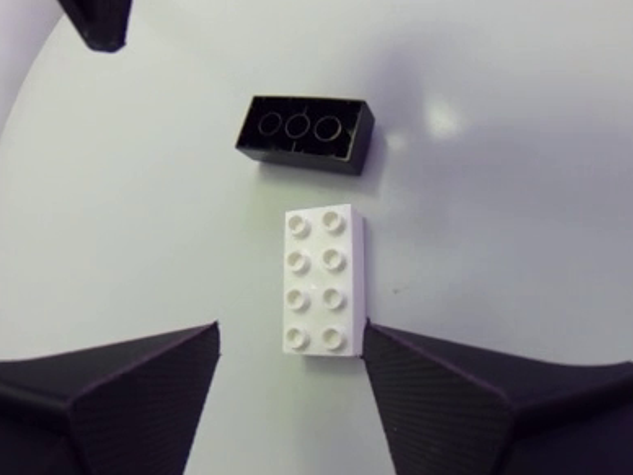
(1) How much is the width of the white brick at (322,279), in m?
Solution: about 0.037 meters
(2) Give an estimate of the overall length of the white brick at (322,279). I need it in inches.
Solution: about 2.6 inches
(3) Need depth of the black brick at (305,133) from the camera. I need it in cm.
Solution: about 17.1 centimeters
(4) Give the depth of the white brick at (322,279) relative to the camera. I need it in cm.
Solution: about 16.5 centimeters
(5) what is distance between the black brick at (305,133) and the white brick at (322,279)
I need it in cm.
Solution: about 6.9 centimeters
